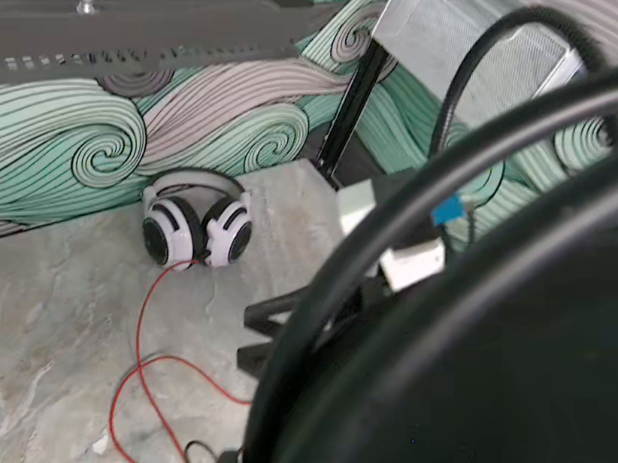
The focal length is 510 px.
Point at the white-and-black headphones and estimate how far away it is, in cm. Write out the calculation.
Position in the image: (179, 238)
Endpoints: (143, 217), (251, 217)
Size in pixels = 251 - 143 = 108 px
True size ≈ 15.4 cm
Distance = focal length × true size / size in pixels = 510 × 15.4 / 108 = 72.7 cm
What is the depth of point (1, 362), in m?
0.596
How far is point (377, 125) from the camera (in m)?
0.971
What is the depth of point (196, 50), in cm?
50.8
